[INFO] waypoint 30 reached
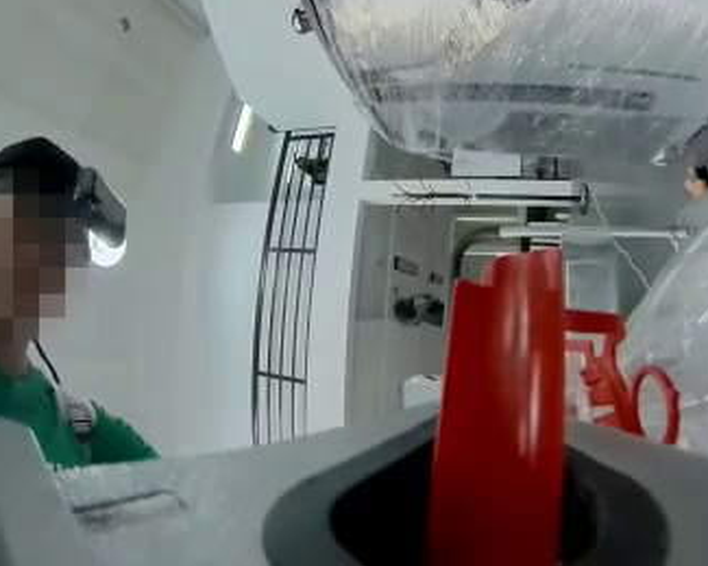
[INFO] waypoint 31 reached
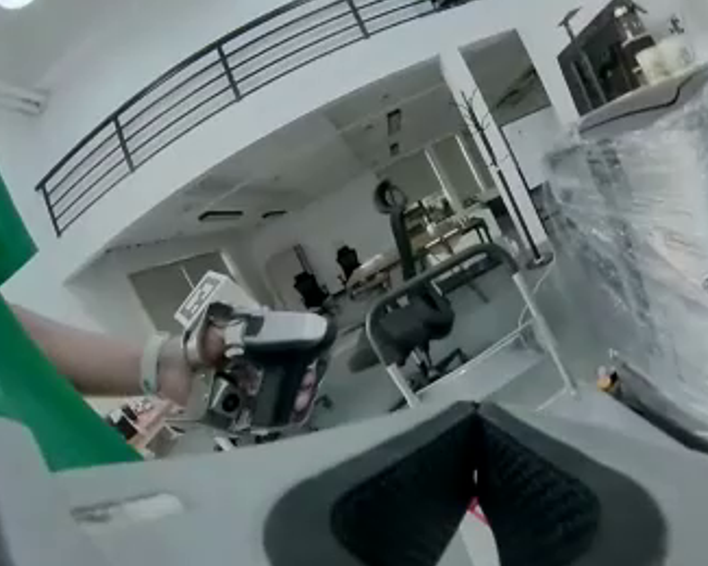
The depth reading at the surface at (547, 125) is 306 centimetres.
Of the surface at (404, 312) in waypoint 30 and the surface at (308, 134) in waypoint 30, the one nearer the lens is the surface at (404, 312) in waypoint 30.
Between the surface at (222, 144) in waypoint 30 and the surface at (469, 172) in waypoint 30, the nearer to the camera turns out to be the surface at (469, 172) in waypoint 30.
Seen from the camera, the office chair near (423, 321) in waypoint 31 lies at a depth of 157 centimetres.
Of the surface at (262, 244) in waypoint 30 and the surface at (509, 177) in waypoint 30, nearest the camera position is the surface at (509, 177) in waypoint 30.
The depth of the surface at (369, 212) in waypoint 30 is 413 centimetres.
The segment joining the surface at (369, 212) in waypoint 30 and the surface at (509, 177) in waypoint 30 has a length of 176 centimetres.
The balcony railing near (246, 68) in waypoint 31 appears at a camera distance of 331 centimetres.
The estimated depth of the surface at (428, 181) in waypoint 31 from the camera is 606 centimetres.
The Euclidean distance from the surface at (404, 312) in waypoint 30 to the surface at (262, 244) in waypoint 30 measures 333 centimetres.
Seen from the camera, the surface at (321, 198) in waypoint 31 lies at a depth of 601 centimetres.
